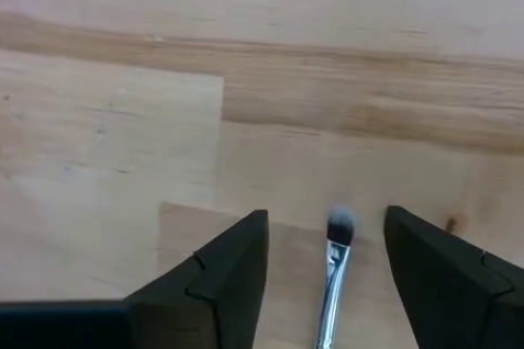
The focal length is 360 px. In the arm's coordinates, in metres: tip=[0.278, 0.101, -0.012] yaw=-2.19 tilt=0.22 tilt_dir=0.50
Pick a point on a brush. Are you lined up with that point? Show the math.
Brush: pixel (334, 284)
Where the gripper would land: (335, 225)
Error right in the image ~ 0.001 m
Error up in the image ~ -0.018 m
Image right, in the arm's axes = (cos(yaw), sin(yaw)) = (cos(-2.19), sin(-2.19)) = (-0.580, -0.814)
Image up, in the arm's axes = (-sin(yaw), cos(yaw)) = (0.814, -0.580)
Move = error right * image right + error up * image up = 0.001 * (-0.580, -0.814) + (-0.018) * (0.814, -0.580) = (-0.015, 0.010) m
Goal = tip + move = (0.278, 0.101) + (-0.015, 0.010) = (0.263, 0.111) m
Distance to move = sqrt((-0.015)**2 + 0.010**2) = 0.018 m
Lined up (within 0.02 m)? 0.018 < 0.02, so yes
